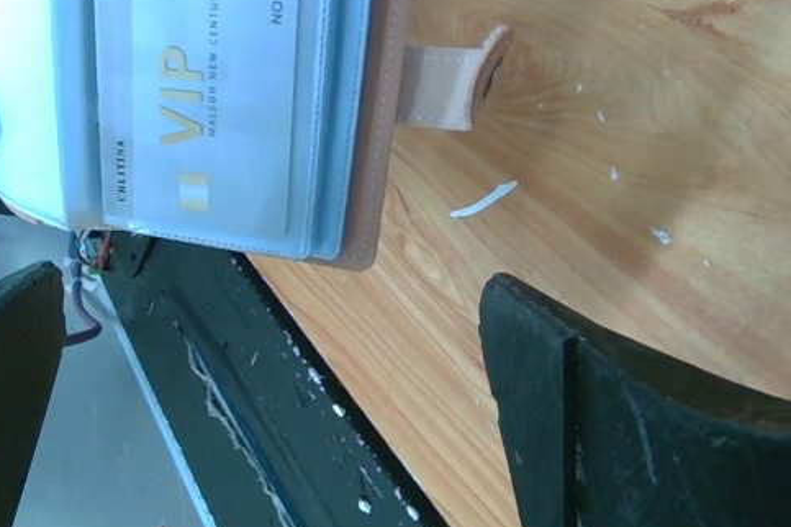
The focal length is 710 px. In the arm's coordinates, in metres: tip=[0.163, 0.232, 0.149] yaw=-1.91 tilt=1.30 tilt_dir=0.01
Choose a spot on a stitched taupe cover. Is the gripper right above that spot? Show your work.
Stitched taupe cover: at (438, 103)
Spot straight below the gripper: (607, 311)
Offset right in the picture: about 0.014 m, ignoring height (the point only appears left of the landing spot because of the viewpoint)
Offset up in the picture: about 0.045 m
Picture right, in the arm's axes = (cos(yaw), sin(yaw)) = (cos(-1.91), sin(-1.91)) = (-0.333, -0.943)
Picture up, in the arm's axes = (-sin(yaw), cos(yaw)) = (0.943, -0.333)
Move = offset right * picture right + offset up * picture up = 0.014 * (-0.333, -0.943) + 0.045 * (0.943, -0.333) = (0.038, -0.028) m
Target = tip + move = (0.163, 0.232) + (0.038, -0.028) = (0.201, 0.204) m
Distance to move = sqrt(0.038^2 + (-0.028)^2) = 0.047 m
Lined up (within 0.02 m)? 0.047 >= 0.02, so no
